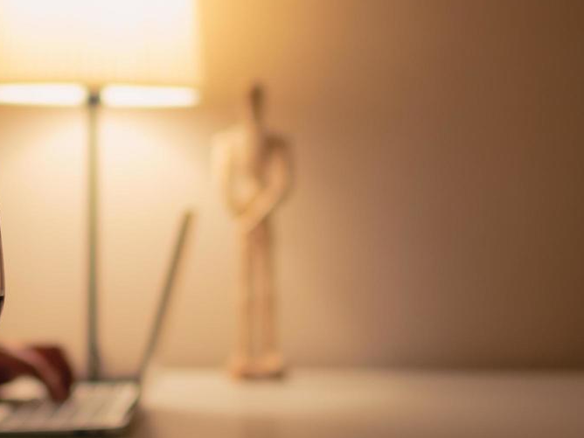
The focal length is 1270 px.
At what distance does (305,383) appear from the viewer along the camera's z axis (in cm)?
160

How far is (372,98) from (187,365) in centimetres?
46

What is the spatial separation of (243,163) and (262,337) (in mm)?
225

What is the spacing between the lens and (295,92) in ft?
5.87

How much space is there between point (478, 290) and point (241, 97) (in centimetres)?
43

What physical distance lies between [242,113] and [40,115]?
288mm

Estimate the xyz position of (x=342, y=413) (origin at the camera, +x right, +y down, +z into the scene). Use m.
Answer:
(0.05, 0.21, 1.36)

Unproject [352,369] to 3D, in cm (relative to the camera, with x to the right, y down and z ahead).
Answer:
(8, 21, 181)

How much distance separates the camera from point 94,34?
59.6 inches

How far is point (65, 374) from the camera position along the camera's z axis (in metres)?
1.43

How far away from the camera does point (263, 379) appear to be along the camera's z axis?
5.32 feet

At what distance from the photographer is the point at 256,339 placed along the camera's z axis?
170 centimetres

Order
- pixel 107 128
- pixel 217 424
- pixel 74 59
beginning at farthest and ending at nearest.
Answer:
pixel 107 128, pixel 74 59, pixel 217 424

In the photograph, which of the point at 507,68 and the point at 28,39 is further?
the point at 507,68

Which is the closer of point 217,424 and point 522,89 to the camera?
point 217,424

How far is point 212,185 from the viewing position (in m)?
1.80

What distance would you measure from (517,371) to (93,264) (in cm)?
61

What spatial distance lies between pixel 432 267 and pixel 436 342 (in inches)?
4.1

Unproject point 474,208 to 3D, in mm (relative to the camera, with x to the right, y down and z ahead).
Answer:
(252, -15, 1802)

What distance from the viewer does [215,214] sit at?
1.79 m

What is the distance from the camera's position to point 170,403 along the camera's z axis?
1.41m

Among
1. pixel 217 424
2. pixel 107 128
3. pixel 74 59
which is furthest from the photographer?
pixel 107 128

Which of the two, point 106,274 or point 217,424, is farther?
point 106,274
